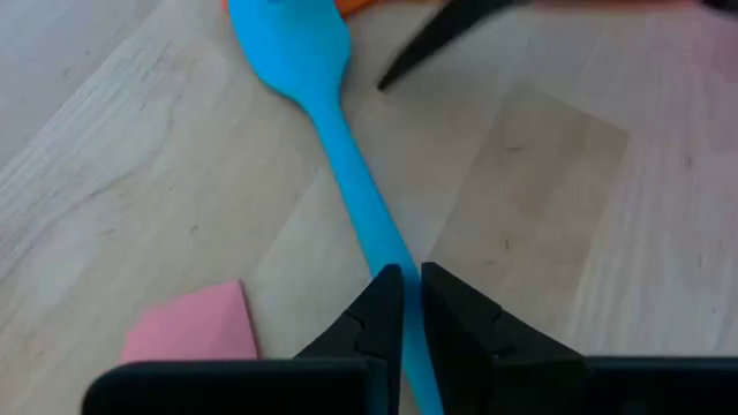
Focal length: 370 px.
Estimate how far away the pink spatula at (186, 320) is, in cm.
10.7
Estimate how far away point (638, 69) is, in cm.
13.7
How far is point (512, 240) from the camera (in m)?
0.117
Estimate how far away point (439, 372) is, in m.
0.087
